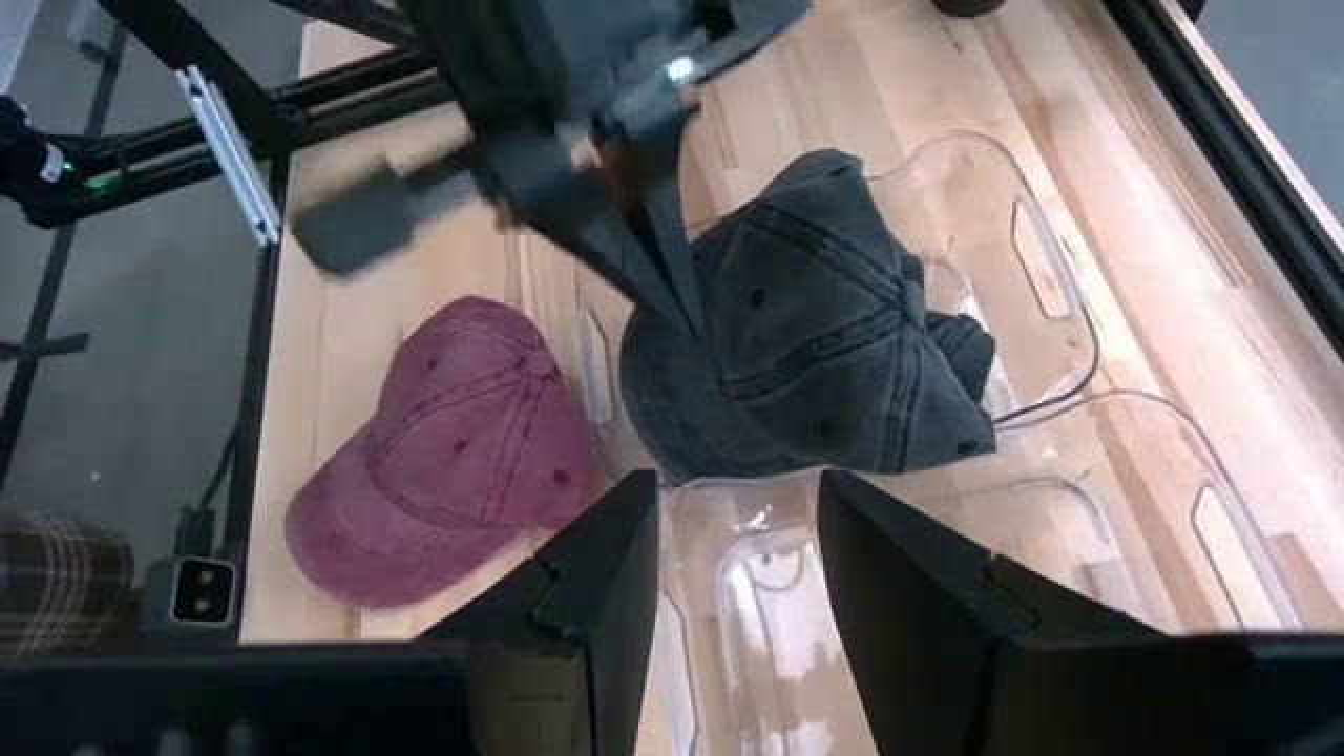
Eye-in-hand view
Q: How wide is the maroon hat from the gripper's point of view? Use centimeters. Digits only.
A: 13.6
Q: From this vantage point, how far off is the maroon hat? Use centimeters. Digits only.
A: 40.7
